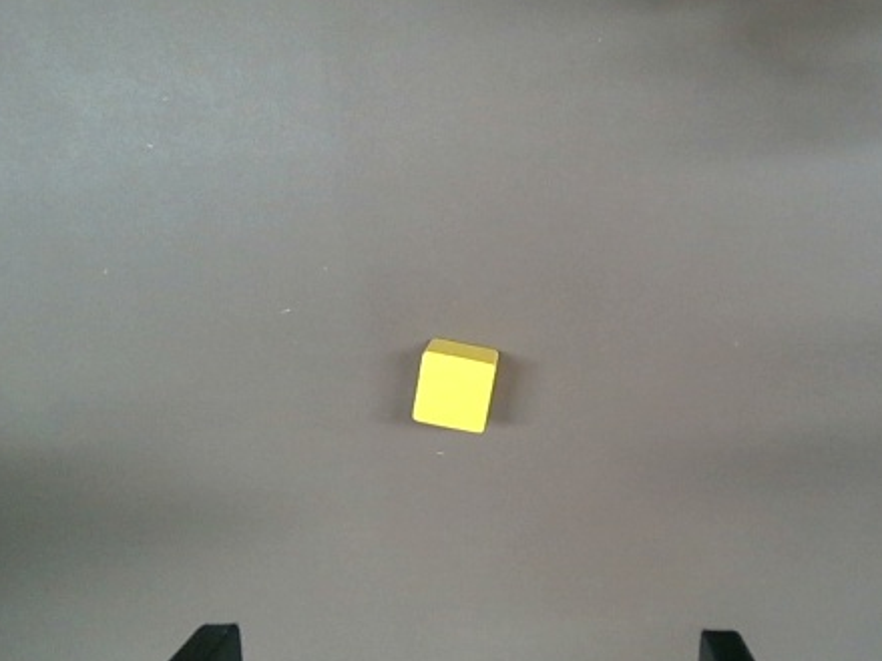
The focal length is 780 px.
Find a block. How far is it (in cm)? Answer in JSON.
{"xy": [455, 386], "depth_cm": 52.3}
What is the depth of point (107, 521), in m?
0.596
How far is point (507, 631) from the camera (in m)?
0.616
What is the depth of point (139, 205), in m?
0.541
